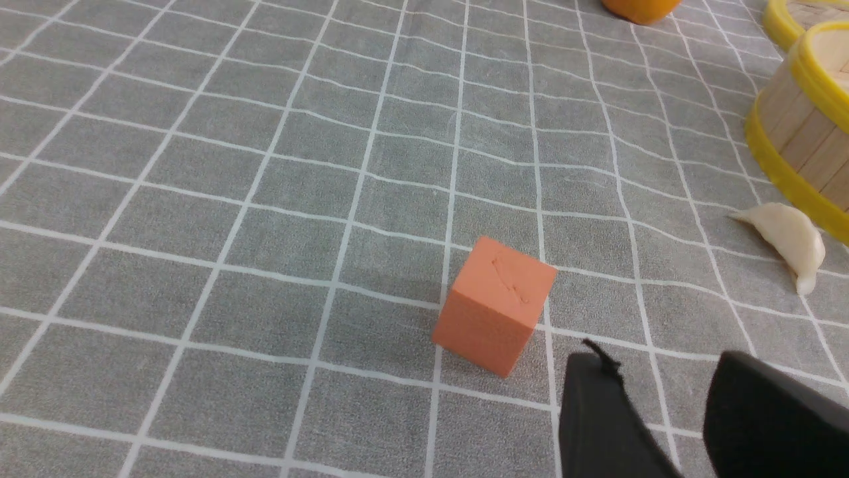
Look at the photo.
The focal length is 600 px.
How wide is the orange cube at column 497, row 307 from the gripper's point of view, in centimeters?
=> 3.4cm.
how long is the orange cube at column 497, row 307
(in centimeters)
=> 4.9cm.
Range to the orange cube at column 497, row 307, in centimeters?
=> 22.2cm.
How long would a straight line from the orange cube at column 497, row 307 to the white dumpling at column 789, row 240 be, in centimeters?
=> 21.6cm.
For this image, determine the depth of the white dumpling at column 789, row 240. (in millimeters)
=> 341mm.
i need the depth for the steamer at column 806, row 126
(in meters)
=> 0.378m.
